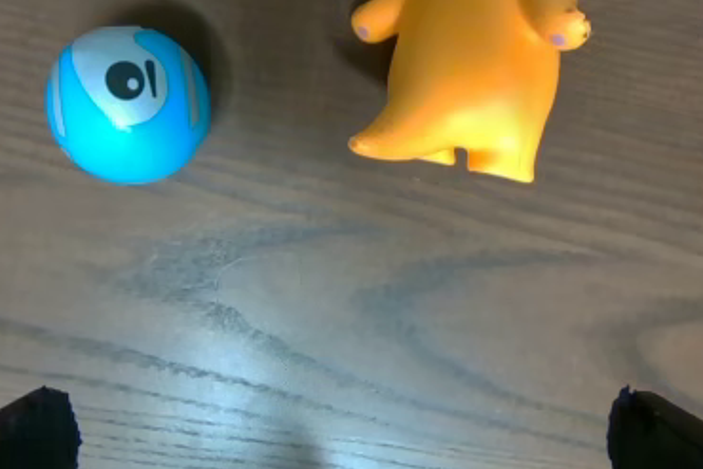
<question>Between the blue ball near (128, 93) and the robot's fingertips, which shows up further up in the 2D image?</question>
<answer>the blue ball near (128, 93)</answer>
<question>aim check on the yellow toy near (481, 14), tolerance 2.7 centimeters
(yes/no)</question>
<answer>no</answer>
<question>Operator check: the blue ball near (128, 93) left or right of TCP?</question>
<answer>left</answer>
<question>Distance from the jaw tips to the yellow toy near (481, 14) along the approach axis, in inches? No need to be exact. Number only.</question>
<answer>6</answer>
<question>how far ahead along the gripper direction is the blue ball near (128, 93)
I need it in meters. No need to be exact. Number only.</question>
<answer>0.13</answer>
